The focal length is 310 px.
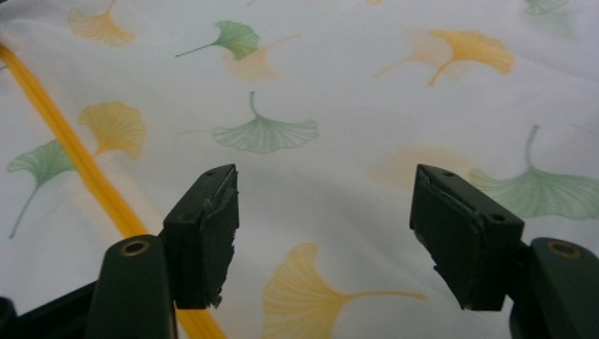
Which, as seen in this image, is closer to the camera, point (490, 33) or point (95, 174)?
point (95, 174)

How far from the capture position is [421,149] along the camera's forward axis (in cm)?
18.0

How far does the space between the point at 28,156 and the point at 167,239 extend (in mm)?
183

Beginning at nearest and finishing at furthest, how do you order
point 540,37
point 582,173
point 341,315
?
point 341,315 → point 582,173 → point 540,37

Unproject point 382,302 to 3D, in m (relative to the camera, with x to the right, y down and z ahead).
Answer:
(0.038, 0.061, 0.140)

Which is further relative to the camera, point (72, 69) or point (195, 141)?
point (72, 69)

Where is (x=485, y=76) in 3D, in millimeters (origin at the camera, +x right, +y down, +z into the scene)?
(127, -63, 207)

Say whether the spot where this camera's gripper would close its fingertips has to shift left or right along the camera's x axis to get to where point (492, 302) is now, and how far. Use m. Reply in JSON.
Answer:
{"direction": "right", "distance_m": 0.036}

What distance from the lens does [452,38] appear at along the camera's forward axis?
0.229 meters

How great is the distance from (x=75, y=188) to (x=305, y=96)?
149 millimetres

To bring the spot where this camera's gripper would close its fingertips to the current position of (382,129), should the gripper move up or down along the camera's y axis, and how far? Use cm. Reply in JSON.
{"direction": "up", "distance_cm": 3.1}

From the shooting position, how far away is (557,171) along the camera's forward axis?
168 mm

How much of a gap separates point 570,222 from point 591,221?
1.0 cm

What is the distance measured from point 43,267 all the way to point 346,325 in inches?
5.87

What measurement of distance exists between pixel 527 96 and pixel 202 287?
0.735 ft

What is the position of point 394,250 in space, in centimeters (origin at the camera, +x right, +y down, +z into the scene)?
(4.7, 4.0, 15.0)

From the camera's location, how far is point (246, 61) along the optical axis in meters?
0.228

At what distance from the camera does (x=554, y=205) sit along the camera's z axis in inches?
6.22

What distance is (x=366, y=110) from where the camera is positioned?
0.649 ft

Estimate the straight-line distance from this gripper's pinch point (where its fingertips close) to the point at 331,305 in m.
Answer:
0.063

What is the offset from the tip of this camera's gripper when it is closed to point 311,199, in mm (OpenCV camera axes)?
(-2, 10, 54)

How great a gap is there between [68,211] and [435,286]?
0.193 meters

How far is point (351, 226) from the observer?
0.158 metres

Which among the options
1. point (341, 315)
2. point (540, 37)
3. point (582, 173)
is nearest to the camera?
point (341, 315)

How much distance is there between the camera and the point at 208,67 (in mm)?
226

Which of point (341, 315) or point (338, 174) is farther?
point (338, 174)

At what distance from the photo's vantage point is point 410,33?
23.4 cm
